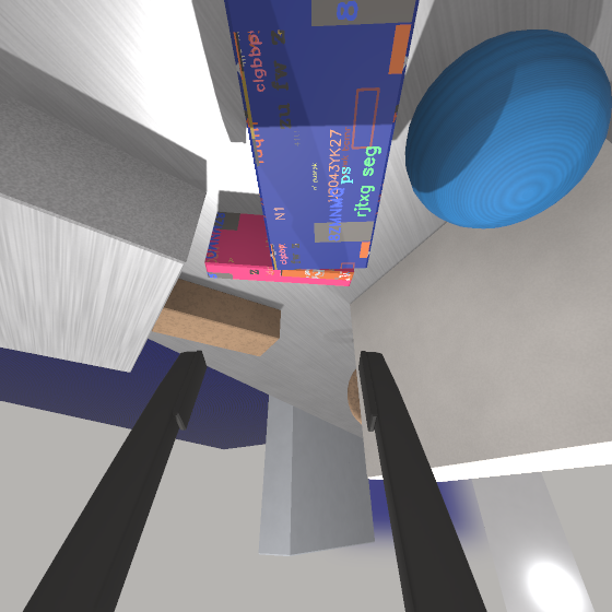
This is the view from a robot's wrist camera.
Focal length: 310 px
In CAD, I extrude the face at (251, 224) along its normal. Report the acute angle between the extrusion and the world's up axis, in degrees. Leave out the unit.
90
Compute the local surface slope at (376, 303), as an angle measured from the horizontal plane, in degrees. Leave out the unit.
90
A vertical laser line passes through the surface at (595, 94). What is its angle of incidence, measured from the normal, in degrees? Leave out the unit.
50
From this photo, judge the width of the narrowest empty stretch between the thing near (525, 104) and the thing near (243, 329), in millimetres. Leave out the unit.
138
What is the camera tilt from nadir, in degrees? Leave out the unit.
56
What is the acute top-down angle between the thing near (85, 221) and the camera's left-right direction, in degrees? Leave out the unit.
56
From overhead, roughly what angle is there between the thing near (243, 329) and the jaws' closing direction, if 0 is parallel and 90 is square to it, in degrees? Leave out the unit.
31
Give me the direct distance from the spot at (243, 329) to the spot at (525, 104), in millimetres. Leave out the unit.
180
